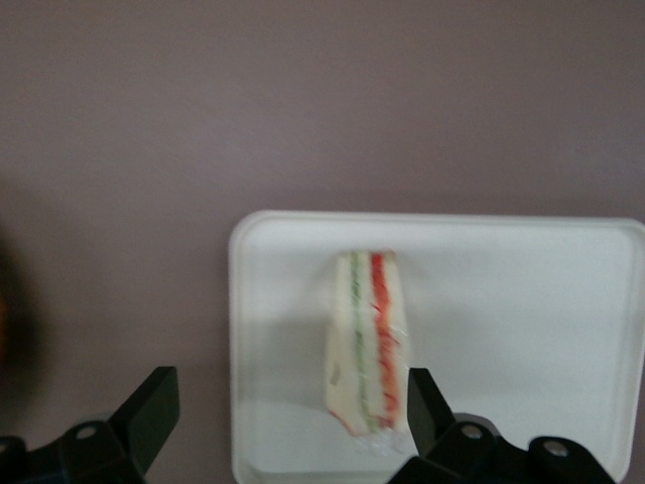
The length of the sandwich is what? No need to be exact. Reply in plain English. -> It comes to about 146 mm.
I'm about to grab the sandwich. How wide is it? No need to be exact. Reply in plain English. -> My estimate is 69 mm.
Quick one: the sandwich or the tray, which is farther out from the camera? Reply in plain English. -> the tray
